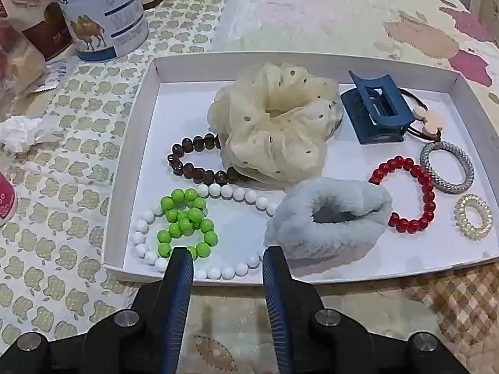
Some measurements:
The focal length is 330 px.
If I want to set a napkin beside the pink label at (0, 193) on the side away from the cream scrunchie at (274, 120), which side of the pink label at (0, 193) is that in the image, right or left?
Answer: left
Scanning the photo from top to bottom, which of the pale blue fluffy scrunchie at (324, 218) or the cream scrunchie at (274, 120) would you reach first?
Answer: the cream scrunchie
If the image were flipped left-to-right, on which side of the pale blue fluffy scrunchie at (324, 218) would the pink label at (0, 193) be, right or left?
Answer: right
